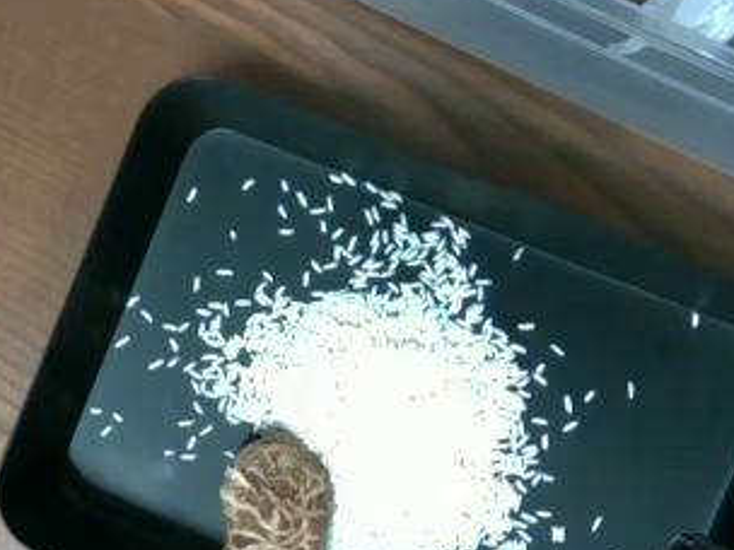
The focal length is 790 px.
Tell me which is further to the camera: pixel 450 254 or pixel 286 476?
pixel 450 254

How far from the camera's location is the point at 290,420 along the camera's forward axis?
312 millimetres

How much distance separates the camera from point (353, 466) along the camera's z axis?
1.022 feet

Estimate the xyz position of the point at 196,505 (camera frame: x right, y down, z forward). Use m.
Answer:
(-0.070, 0.094, 0.311)

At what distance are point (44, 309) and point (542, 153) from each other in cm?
21.5

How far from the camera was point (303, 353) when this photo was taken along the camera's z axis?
0.314m

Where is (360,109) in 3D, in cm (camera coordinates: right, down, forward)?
(-0.3, -6.7, 32.6)

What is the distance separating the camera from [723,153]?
30.8 cm

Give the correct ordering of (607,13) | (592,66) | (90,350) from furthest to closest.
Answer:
(90,350), (592,66), (607,13)

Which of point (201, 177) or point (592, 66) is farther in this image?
point (201, 177)

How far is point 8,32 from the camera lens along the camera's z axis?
0.326m

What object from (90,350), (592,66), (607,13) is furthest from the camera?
(90,350)

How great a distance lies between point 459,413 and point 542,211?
84mm

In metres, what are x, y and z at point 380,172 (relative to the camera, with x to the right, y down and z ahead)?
(0.004, -0.041, 0.317)

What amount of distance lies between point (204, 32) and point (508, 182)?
0.460 ft

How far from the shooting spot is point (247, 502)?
29.0 centimetres

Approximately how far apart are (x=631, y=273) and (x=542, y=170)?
0.053 meters

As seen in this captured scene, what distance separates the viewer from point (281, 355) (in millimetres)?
314

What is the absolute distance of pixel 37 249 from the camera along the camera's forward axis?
32.0 cm

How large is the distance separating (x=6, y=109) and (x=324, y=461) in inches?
7.90

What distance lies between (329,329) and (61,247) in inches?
4.66

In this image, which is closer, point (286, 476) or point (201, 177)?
point (286, 476)

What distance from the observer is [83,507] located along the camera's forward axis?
30.9 centimetres
